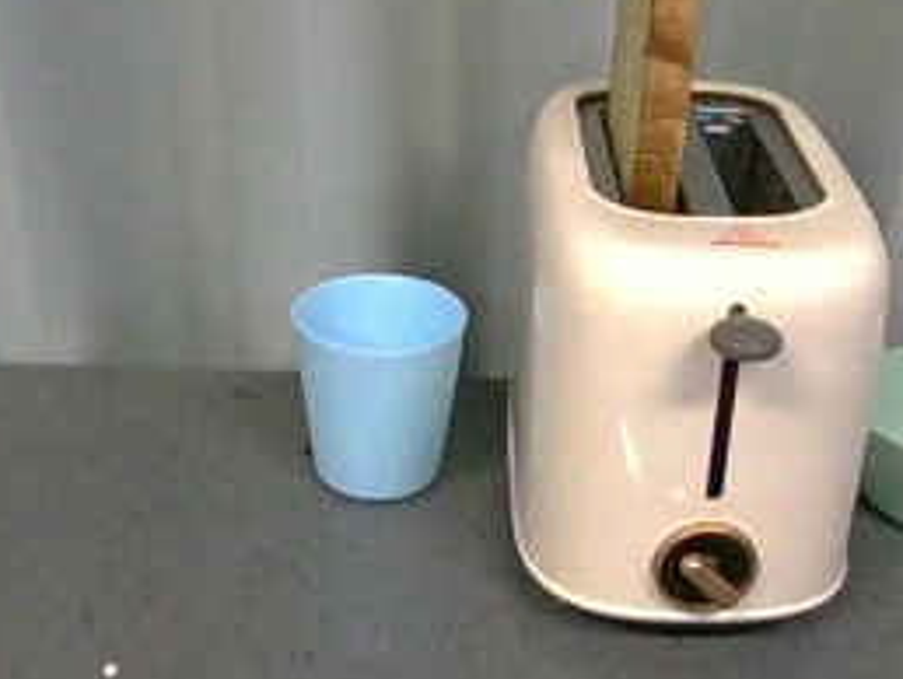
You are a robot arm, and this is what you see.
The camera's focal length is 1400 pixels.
Which way, left or right, is the correct direction to pan the camera to centre the toaster? Return JSON.
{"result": "right"}

Suppose the toaster gets flicked horizontally so it crosses the whole picture before leaving. Does it go right or left? Return JSON.
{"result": "left"}

